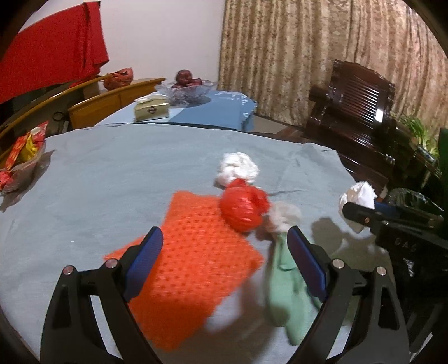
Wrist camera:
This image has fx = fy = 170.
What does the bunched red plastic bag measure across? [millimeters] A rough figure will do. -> 52 millimetres.
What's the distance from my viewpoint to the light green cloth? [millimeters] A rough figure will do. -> 148 millimetres.
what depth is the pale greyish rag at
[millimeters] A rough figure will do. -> 183 millimetres.
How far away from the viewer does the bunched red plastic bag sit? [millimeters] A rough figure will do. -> 177 millimetres.
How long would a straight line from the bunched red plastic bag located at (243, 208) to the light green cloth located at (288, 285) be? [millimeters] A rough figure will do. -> 97 millimetres.
